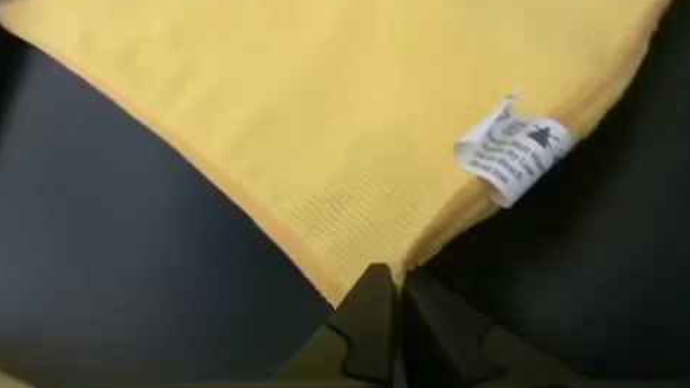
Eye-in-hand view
Is the spot at (501, 163) out past 30 cm from the camera? (Y/N)
=> N
The spot at (276, 281) and the spot at (469, 247): which one is nearer to the camera?
=> the spot at (469, 247)
distance from the spot at (469, 247) to the spot at (652, 144)? Use centimetres. Round it.
=> 6 cm
Compared with the spot at (548, 33), is the spot at (213, 378) closer to the camera? (Y/N)
=> N
